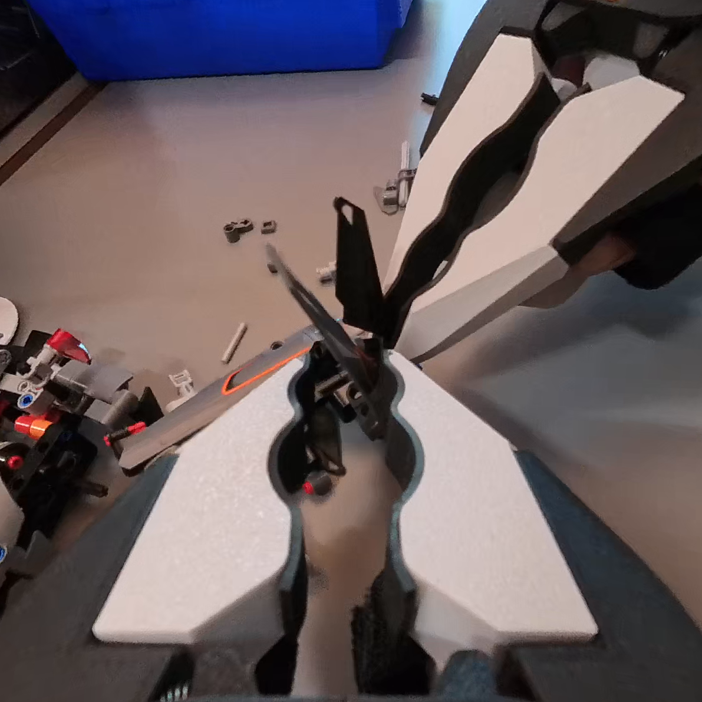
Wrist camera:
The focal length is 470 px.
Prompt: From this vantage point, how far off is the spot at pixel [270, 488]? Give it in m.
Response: 0.082

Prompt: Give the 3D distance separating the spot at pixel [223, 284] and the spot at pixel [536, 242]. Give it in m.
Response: 0.180

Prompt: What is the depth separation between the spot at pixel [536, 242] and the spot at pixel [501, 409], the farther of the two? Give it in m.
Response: 0.063

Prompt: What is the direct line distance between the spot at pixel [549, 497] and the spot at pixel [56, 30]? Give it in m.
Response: 0.505

